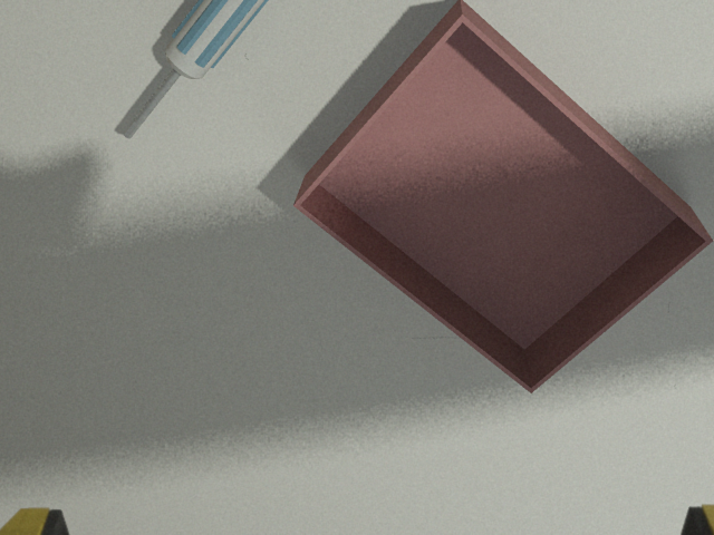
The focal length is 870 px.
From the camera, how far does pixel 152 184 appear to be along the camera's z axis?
447 millimetres

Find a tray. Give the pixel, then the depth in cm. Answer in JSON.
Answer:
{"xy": [499, 202], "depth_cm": 43.3}

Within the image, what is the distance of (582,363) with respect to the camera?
47.4cm

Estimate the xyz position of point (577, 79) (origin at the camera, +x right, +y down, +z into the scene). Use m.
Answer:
(0.102, -0.087, 0.406)

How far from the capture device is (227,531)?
55.1 centimetres

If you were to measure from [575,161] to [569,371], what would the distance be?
0.123 m

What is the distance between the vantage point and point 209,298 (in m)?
0.475

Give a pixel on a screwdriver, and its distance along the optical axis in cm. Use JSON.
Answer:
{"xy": [200, 45], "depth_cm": 39.0}

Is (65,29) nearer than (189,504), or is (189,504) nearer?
(65,29)

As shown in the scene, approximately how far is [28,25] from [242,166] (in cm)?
12.1

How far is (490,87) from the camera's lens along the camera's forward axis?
1.337ft

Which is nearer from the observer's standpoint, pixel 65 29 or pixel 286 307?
pixel 65 29

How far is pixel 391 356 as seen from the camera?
1.581 feet

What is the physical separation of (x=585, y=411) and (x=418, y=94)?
20.5cm

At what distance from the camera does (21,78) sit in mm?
427

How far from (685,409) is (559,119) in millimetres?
185

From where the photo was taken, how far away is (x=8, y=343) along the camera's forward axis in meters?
0.500

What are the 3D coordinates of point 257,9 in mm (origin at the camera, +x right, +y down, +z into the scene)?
(-45, -116, 390)
